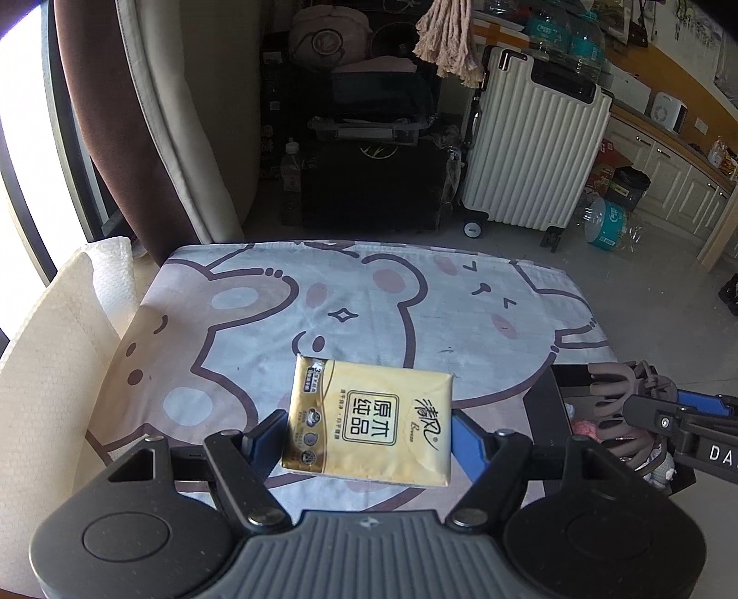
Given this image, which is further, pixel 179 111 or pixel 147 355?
pixel 147 355

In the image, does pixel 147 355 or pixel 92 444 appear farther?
pixel 147 355

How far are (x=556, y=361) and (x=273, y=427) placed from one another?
16.54 inches

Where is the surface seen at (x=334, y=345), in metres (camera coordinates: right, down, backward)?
(-0.041, 0.009, -0.408)

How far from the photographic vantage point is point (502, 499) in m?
0.065

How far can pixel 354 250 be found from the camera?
52.0cm

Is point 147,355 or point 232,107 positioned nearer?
point 147,355

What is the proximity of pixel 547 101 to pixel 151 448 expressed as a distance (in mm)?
932

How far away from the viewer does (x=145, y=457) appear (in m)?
0.078

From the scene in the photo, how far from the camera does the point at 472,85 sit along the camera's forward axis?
32.2cm

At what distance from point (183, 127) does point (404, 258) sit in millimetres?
374

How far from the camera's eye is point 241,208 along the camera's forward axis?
716 mm

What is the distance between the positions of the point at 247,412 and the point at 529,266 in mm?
498

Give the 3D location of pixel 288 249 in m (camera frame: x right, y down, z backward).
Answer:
(-0.125, -0.138, -0.514)

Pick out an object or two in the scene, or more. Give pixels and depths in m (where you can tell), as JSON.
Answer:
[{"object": "curtain", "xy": [152, 115], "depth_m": 0.288}, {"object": "water bottle", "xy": [609, 221]}, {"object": "white bubble-wrap sheet", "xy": [56, 360]}, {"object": "black case", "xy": [369, 184], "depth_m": 0.745}, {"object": "white suitcase", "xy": [531, 157], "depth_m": 0.725}, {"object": "yellow tissue pack", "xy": [369, 422], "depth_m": 0.138}]

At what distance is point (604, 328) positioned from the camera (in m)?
0.737

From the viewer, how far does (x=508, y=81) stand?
57.8 cm

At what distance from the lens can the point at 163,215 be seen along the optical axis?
43.4 cm
